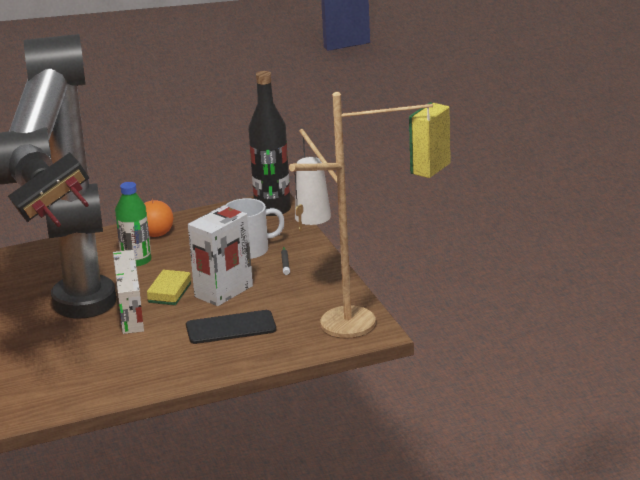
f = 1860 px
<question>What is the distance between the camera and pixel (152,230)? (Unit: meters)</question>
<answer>3.73 meters</answer>
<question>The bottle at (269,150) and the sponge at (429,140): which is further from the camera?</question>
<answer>the bottle</answer>
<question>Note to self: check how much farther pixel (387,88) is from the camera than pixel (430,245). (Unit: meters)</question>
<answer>0.98 meters</answer>
